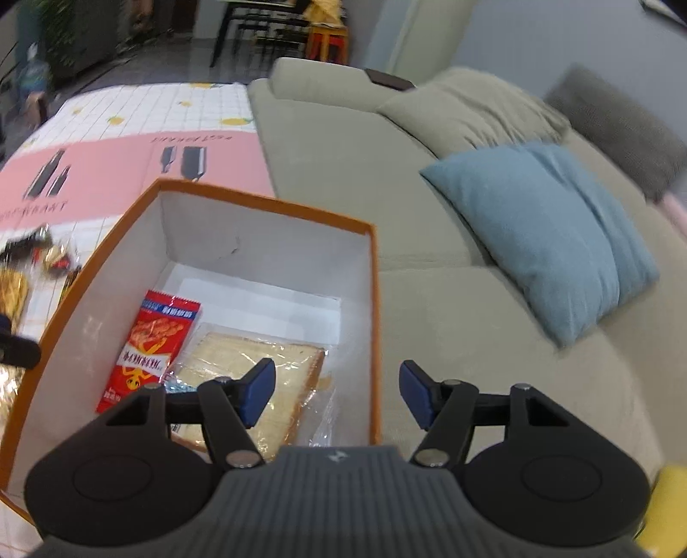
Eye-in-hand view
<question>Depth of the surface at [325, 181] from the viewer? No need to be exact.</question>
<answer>~53 cm</answer>
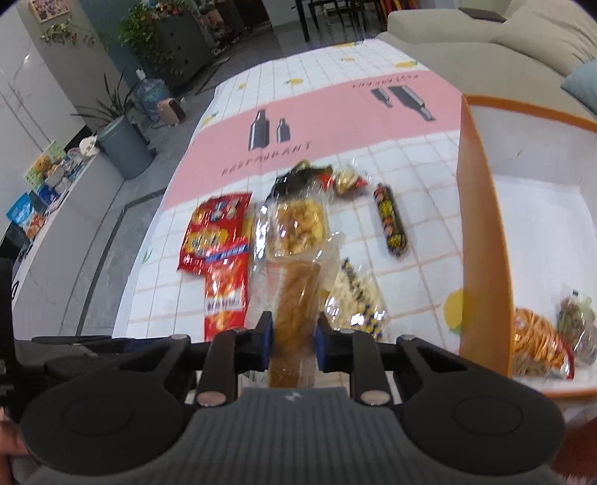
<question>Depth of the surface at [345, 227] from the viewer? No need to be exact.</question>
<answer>~32 cm</answer>
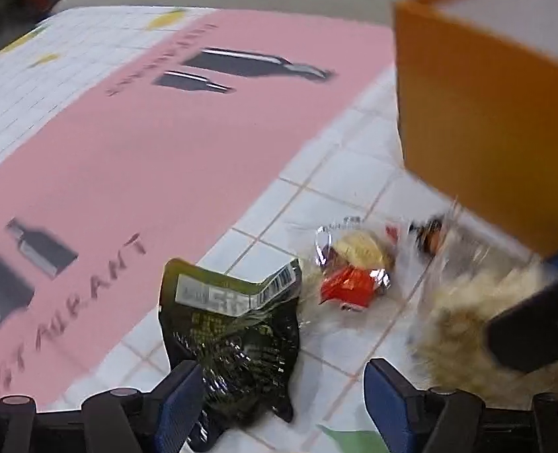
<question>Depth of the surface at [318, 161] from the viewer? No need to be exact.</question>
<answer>~33 cm</answer>
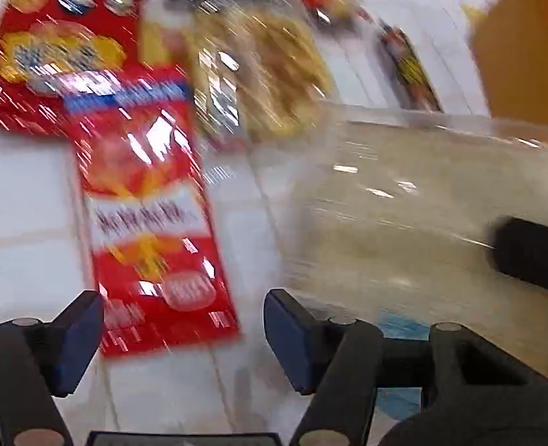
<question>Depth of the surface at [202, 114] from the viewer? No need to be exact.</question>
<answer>~23 cm</answer>
